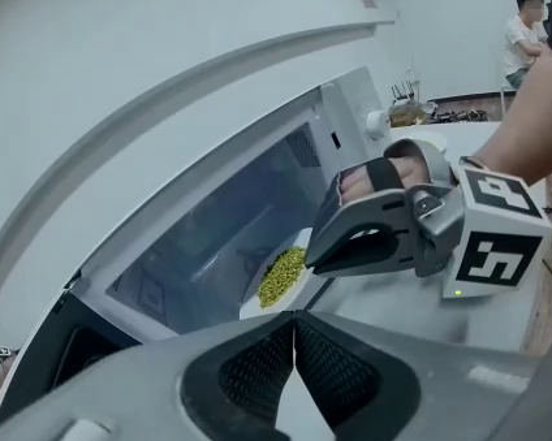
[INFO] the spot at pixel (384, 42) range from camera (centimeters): 185
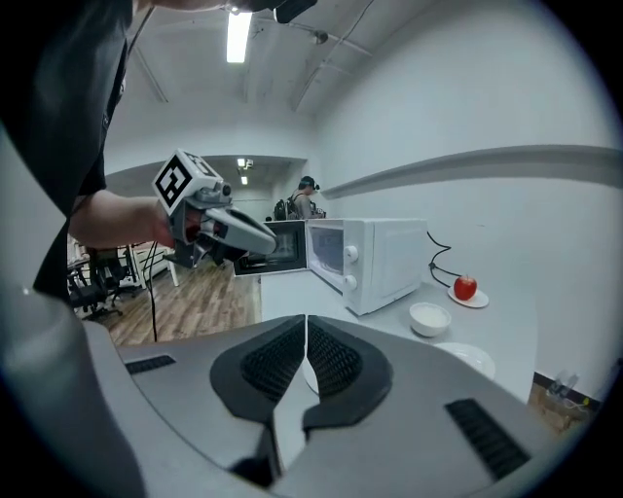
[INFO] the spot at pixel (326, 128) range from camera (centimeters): 221
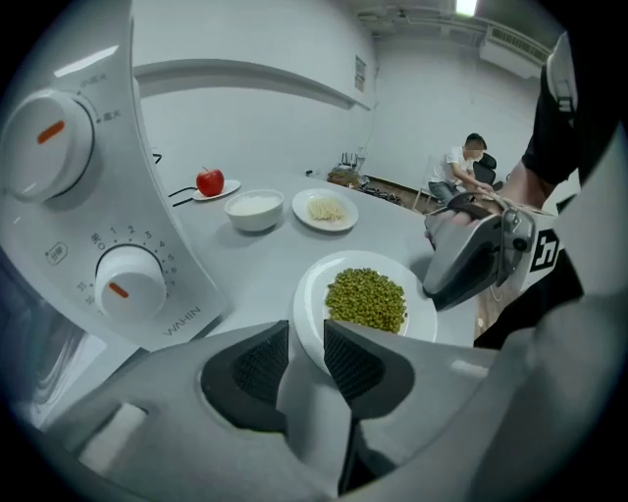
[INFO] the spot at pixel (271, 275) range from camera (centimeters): 18
